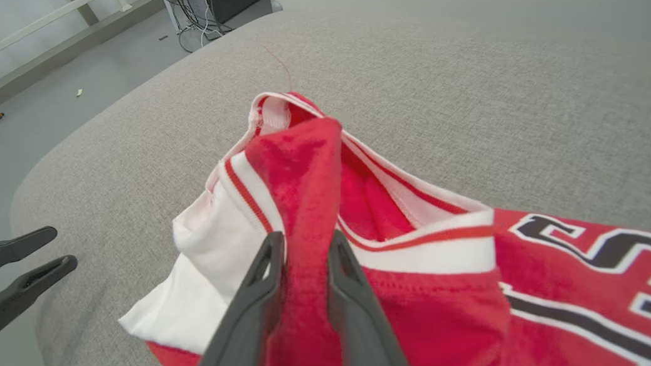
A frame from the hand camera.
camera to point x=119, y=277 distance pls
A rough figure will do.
Its depth is about 19 centimeters.

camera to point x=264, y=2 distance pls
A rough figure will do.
Its depth is about 182 centimeters.

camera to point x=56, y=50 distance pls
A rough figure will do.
Its depth is about 206 centimeters.

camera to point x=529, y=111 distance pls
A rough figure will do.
Its depth is about 20 centimeters.

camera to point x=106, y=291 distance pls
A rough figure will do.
Its depth is about 19 centimeters.

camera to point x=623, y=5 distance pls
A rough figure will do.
Its depth is about 45 centimeters.

